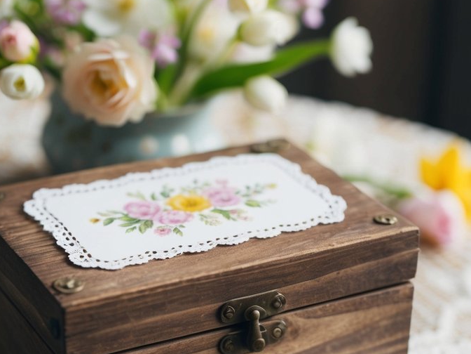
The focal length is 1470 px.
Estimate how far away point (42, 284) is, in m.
0.711
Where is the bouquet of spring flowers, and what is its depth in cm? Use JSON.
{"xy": [127, 6], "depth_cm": 85.1}
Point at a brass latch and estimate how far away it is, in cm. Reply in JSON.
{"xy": [252, 323], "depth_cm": 73.7}
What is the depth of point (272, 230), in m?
0.758
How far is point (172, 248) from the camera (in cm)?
73.9
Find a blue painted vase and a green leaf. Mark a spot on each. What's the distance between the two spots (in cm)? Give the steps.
Blue painted vase: at (125, 138), depth ≈ 89.7 cm
Green leaf: at (260, 68), depth ≈ 89.0 cm
Offset in the image plane ≈ 9.2 cm
Depth offset = 89.7 − 89.0 = 0.7 cm
Distance = √(offset in the image plane² + depth offset²) = √(9.2² + 0.7²) = 9.2 cm
